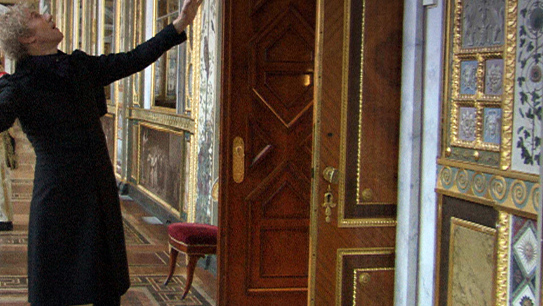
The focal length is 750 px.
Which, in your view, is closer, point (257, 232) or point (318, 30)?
point (318, 30)

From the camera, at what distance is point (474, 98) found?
2.95 meters

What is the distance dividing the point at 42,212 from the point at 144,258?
3559 millimetres

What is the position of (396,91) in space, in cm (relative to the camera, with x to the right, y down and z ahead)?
(57, -29, 353)

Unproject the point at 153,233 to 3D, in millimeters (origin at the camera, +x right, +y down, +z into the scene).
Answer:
(-1174, 798, 7406)

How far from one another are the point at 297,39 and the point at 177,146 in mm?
2889

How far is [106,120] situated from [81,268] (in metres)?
10.4

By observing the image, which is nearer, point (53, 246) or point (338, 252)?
point (53, 246)

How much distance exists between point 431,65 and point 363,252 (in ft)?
3.04

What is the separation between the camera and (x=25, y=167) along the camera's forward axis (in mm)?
13074

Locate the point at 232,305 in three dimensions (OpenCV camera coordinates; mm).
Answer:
(-250, 949, 4738)

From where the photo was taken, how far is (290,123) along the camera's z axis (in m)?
4.75

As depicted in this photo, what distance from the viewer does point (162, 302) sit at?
16.3 ft

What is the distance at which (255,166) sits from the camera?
15.4ft

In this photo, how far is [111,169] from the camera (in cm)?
295

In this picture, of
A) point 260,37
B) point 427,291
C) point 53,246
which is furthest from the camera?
point 260,37

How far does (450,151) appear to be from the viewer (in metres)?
3.13

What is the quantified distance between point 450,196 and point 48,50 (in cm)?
172

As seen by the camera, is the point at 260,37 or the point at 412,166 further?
the point at 260,37

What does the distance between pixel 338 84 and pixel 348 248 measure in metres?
0.76

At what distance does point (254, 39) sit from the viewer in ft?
15.1

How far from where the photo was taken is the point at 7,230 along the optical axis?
718 cm

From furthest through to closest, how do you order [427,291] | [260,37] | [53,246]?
[260,37], [427,291], [53,246]
